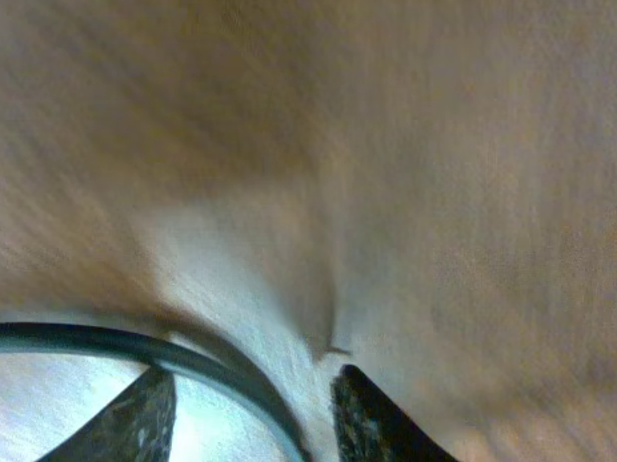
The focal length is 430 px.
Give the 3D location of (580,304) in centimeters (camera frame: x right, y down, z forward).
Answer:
(7.4, 2.0, 12.6)

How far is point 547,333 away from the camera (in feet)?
0.417

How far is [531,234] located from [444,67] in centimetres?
4.9

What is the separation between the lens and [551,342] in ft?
0.424

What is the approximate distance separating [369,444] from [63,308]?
2.50 inches

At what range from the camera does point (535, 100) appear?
0.094 m

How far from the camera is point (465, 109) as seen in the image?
0.090 metres

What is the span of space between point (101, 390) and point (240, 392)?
0.104ft

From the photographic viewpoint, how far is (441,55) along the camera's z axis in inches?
3.31

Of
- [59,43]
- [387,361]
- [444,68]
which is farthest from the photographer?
[387,361]

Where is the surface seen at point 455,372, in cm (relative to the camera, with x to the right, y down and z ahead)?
(4.0, 3.9, 12.3)

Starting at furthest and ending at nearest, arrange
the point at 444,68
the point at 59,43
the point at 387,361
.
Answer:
the point at 387,361 → the point at 444,68 → the point at 59,43

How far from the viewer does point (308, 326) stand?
0.333ft

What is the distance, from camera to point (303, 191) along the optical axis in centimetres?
8.7

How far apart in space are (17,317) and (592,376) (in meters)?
0.160

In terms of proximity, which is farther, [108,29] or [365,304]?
[365,304]

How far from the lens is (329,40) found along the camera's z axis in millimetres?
77

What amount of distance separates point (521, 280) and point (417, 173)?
0.045 meters

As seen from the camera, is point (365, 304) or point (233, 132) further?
point (365, 304)

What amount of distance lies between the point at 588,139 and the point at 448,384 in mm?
71

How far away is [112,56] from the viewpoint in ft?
0.219

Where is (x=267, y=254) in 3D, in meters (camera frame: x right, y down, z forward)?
(-0.009, 0.005, 0.090)
